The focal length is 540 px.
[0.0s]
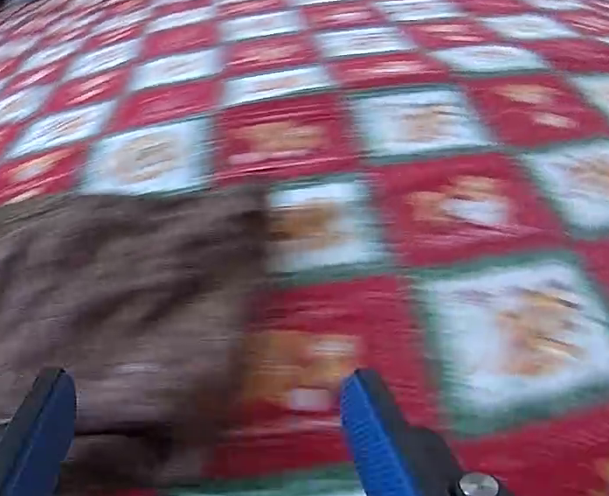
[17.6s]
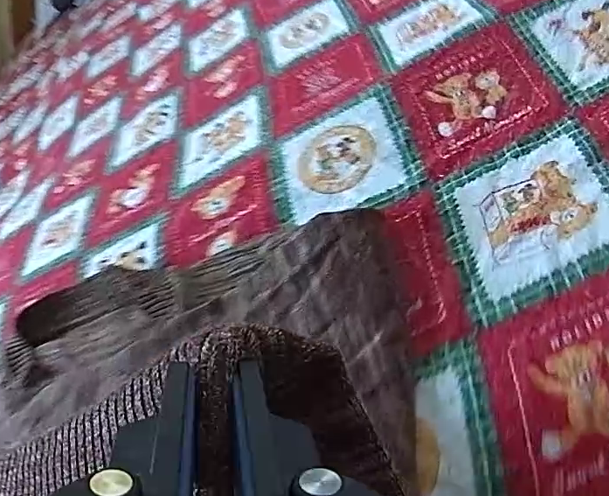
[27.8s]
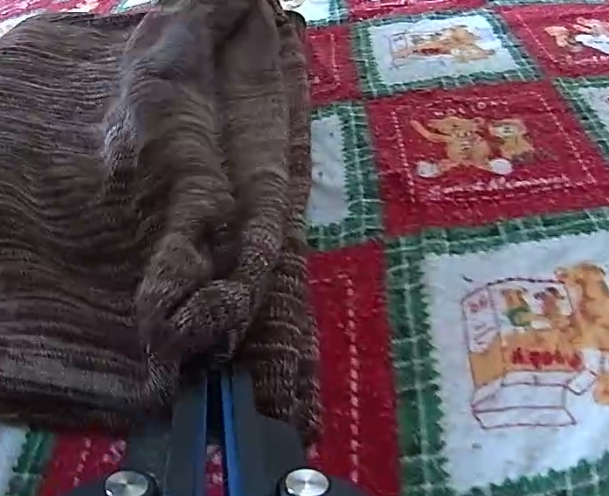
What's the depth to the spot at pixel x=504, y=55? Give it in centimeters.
25.3

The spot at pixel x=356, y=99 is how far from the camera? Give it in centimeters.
24.1

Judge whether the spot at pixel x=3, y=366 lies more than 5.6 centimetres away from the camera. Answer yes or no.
yes

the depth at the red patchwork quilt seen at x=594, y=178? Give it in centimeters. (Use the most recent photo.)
17.7

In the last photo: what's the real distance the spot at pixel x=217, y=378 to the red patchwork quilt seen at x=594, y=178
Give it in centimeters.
15.2

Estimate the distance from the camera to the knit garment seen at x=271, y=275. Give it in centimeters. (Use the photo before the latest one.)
28.6

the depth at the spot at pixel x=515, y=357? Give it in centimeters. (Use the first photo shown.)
19.1

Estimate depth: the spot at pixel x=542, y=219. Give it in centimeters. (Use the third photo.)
16.7

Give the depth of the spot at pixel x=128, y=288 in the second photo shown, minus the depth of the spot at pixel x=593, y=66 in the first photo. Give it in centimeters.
-5.3

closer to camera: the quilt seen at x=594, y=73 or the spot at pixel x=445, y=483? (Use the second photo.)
spot at pixel x=445, y=483

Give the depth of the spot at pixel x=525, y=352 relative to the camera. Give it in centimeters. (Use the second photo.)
21.0

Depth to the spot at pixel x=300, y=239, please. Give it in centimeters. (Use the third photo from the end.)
26.6

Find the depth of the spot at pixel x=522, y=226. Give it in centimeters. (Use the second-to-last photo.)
24.5

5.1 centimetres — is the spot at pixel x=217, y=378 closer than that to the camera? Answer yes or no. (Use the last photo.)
no

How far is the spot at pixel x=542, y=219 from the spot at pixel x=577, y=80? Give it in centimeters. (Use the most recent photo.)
10.9

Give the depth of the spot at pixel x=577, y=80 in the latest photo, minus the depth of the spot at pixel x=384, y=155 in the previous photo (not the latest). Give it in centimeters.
-8.9

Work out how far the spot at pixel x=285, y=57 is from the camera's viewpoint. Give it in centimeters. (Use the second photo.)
45.2

